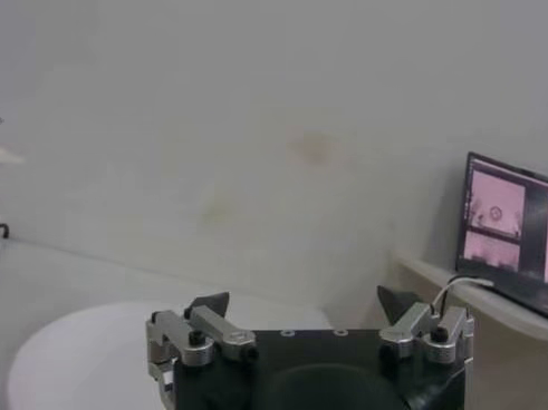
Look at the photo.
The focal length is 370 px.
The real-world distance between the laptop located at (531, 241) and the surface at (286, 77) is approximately 61.7 cm.
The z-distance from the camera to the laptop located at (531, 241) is 75.2 cm.
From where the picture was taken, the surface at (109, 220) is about 69.9 cm away.
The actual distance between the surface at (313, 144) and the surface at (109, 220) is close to 41.5 cm.
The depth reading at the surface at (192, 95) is 69.6 cm.
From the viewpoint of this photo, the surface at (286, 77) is 71.3 cm away.
